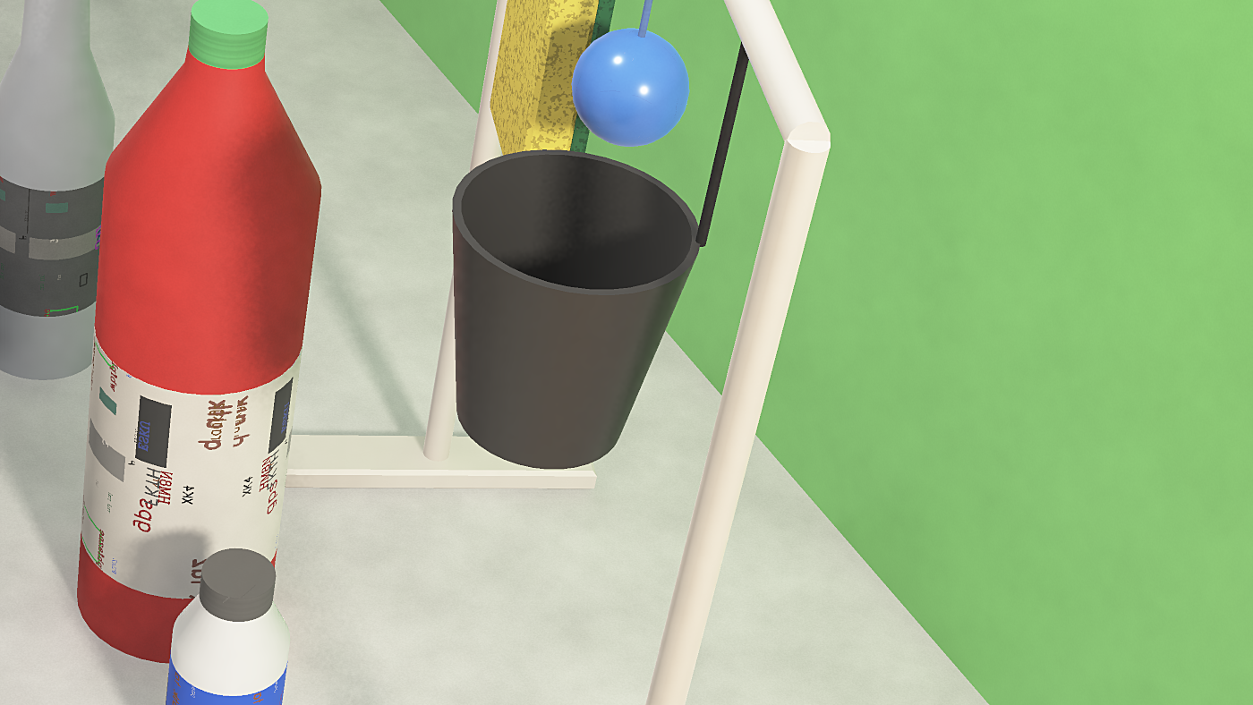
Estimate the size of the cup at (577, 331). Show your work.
Real size ≈ 10.7 cm
Edges: (574, 151), (580, 465)
Size in pixels = √((580 − 574)² + (465 − 151)²) = 314 px
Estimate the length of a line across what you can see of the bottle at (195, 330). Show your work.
Real size ≈ 8.6 cm
Edges: (95, 324), (303, 338)
Size in pixels = √((303 − 95)² + (338 − 324)²) = 208 px
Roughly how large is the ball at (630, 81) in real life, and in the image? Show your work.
Real size ≈ 4.2 cm
Edges: (630, 29), (630, 146)
Size in pixels = 146 − 29 = 117 px
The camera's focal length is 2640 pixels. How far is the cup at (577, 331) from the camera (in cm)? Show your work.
Depth = focal length × real size / size in pixels = 2640 × 10.7 / 314 = 90.0 cm
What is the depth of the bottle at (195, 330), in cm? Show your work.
Depth = focal length × real size / size in pixels = 2640 × 8.6 / 208 = 109.2 cm
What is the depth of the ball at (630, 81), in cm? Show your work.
Depth = focal length × real size / size in pixels = 2640 × 4.2 / 117 = 94.8 cm
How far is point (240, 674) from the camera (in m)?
1.074
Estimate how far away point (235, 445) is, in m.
1.116
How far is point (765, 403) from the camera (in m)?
1.376
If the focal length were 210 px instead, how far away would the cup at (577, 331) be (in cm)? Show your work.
Depth = focal length × real size / size in pixels = 210 × 10.7 / 314 = 7.2 cm
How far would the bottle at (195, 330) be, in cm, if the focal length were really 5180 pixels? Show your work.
Depth = focal length × real size / size in pixels = 5180 × 8.6 / 208 = 214.2 cm
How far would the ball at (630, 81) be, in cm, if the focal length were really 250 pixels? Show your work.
Depth = focal length × real size / size in pixels = 250 × 4.2 / 117 = 9.0 cm
